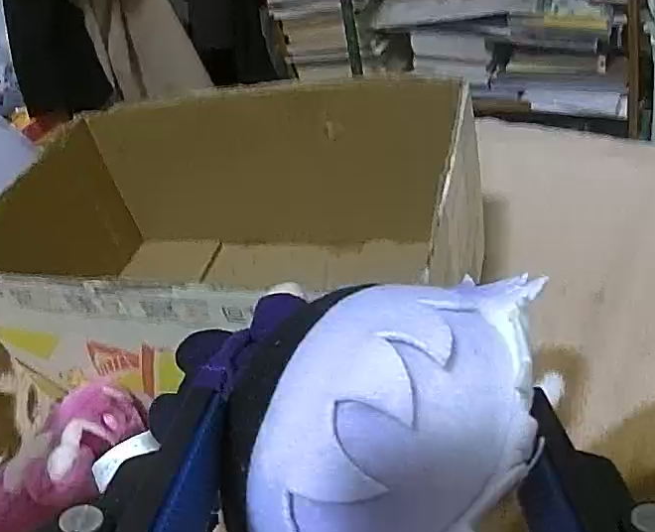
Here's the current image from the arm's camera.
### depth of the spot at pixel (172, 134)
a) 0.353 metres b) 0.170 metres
a

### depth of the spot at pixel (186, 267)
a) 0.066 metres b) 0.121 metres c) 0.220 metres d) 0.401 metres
d

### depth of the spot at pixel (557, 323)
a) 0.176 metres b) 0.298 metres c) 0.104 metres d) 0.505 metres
b

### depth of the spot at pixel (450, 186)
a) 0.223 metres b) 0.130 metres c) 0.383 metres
a

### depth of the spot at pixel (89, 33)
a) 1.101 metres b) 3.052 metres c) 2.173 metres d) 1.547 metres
a

